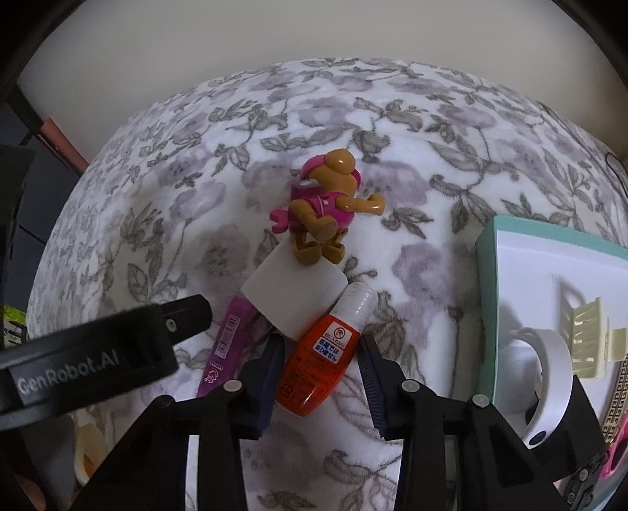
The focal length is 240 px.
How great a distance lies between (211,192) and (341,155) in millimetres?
130

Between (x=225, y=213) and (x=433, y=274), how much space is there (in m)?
0.16

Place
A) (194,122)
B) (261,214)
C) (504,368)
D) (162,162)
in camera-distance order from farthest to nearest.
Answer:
(194,122), (162,162), (261,214), (504,368)

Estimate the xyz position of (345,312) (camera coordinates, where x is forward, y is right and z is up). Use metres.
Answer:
(0.118, 0.013, -0.017)

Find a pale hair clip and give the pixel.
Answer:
(593, 338)

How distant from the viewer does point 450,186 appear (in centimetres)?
15.0

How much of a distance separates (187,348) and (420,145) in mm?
239

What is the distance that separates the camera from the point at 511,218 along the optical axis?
0.335 feet

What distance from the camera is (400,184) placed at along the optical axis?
6.24 inches

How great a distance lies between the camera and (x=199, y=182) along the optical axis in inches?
8.04

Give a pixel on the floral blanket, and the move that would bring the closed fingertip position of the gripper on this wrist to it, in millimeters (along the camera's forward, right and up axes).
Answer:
(412, 157), offset (35, 73, 131)

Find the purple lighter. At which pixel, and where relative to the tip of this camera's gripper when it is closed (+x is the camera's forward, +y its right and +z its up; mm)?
(224, 346), offset (1, -56, -4)

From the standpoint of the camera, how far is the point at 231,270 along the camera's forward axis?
16.0 centimetres

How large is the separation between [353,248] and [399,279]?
35 millimetres

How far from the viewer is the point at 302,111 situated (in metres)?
0.21

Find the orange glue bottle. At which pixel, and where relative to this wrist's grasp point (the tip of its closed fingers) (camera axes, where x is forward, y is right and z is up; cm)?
[322,358], offset (-1.9, 0.1, -0.2)

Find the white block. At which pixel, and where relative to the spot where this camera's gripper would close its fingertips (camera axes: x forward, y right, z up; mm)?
(294,295), offset (-12, -13, 28)

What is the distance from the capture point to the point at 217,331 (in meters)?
0.14

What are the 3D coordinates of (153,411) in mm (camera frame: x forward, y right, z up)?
(57, -55, -45)

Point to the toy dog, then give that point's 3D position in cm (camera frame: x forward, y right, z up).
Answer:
[326,204], at (11.6, 0.4, 3.6)

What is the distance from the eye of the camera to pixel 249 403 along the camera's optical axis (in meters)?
0.07

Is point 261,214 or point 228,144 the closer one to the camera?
point 261,214

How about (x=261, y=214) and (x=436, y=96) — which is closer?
(x=261, y=214)
